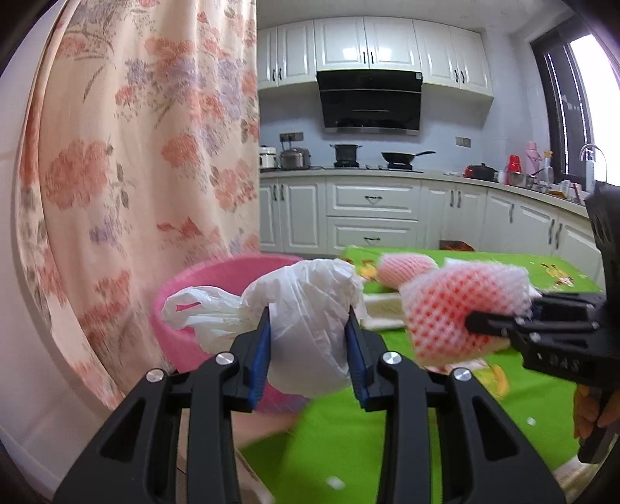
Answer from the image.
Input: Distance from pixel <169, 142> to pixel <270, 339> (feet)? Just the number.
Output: 1.4
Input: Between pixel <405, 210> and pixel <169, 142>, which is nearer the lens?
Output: pixel <169, 142>
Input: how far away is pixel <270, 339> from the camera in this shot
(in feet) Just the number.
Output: 0.4
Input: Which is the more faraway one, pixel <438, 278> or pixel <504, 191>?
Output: pixel <504, 191>
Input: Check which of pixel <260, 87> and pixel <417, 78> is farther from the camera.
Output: pixel <260, 87>
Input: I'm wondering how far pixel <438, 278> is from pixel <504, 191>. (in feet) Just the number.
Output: 5.5
